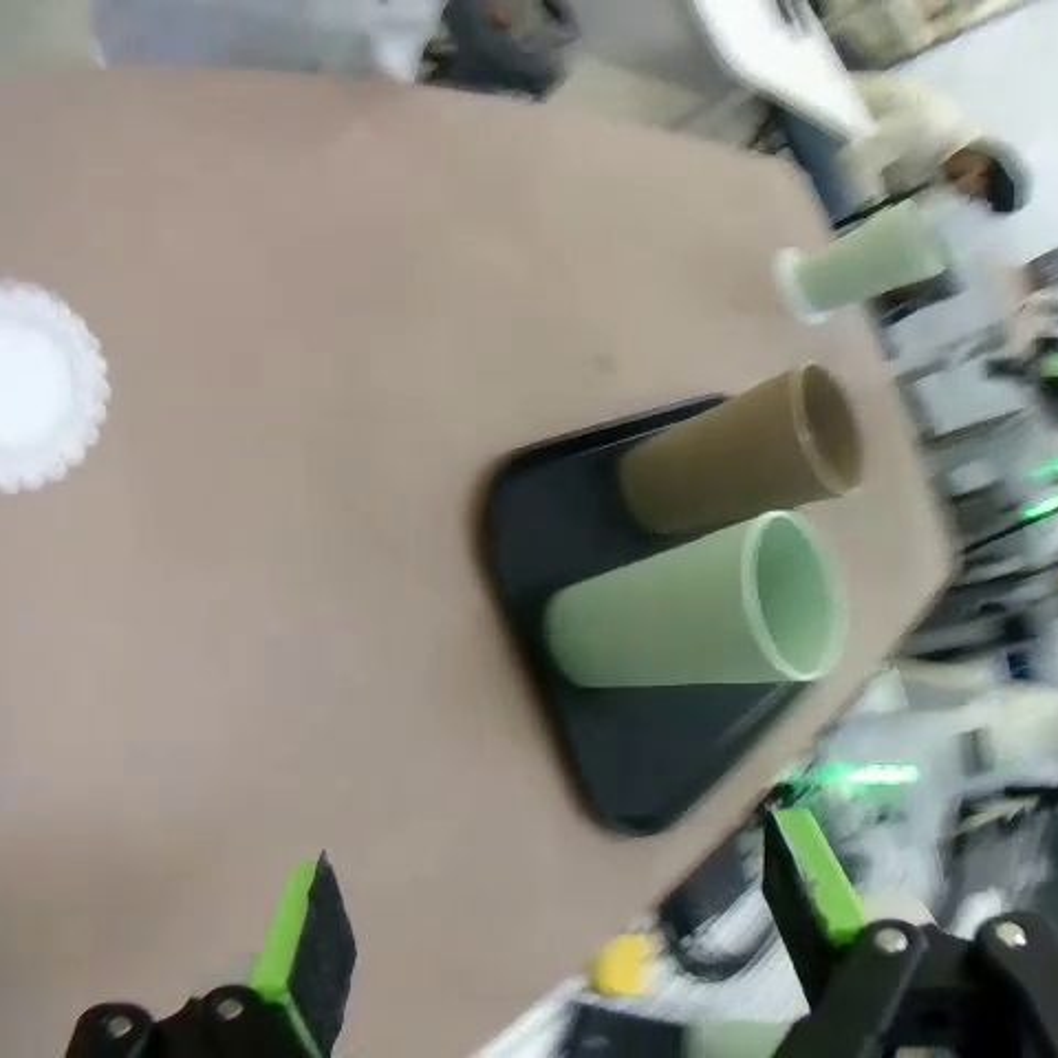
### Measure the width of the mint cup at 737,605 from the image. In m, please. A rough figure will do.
about 0.07 m

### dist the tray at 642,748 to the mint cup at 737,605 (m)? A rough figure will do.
about 0.19 m

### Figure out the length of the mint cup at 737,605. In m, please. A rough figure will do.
about 0.17 m

